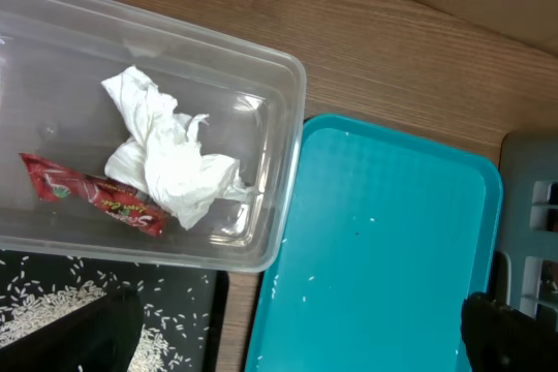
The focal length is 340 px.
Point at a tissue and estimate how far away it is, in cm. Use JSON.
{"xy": [156, 163], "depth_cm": 30.0}
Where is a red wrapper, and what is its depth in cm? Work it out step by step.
Position in the image: (58, 182)
Edges: (29, 174), (166, 218)
Span in the image = √((166 - 29)² + (218 - 174)²) = 144 px
Actual span ≈ 12.9 cm
Depth = focal length × actual span / span in the image = 340 × 12.9 / 144 = 30.5 cm
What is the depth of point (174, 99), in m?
0.320
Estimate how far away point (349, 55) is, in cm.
41.1
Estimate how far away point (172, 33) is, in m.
0.265
